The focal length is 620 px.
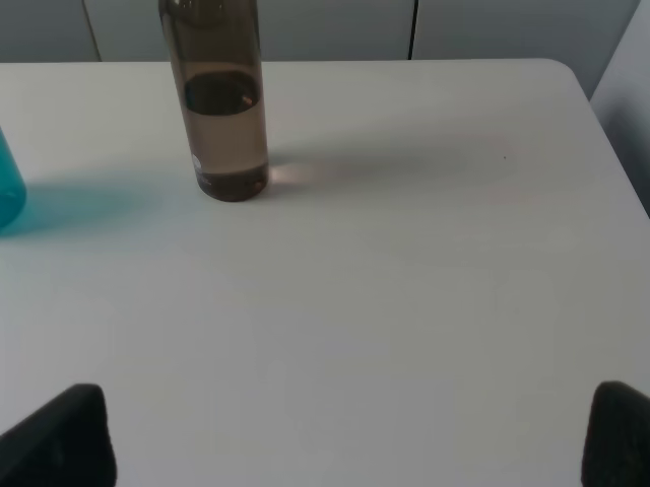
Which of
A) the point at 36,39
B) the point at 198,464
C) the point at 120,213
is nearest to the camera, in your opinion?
the point at 198,464

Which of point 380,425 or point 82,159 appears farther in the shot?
point 82,159

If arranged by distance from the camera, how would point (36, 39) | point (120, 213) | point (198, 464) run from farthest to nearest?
point (36, 39) → point (120, 213) → point (198, 464)

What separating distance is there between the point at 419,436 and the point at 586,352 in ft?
0.408

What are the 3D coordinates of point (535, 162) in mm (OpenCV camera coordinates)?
(168, -66, 502)

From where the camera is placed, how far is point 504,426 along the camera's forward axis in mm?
343

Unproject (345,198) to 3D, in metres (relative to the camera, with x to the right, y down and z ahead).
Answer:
(0.014, -0.035, 0.467)

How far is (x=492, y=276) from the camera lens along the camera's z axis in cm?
42.0

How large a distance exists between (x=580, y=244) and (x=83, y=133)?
15.45 inches

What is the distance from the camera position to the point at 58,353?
374 millimetres

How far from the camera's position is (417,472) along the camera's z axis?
0.326m

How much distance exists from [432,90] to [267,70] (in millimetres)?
151

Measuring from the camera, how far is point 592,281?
0.421 meters

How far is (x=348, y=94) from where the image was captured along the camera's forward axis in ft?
1.806

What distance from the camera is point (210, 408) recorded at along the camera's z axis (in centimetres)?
34.9

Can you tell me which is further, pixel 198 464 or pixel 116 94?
pixel 116 94

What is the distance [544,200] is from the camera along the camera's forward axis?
0.473 metres

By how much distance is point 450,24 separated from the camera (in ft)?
2.185

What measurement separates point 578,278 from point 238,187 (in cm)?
24.8

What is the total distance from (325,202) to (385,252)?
65 mm

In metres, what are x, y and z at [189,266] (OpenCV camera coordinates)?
(-0.093, 0.015, 0.419)

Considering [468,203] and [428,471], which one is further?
[468,203]

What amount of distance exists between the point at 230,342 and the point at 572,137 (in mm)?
339
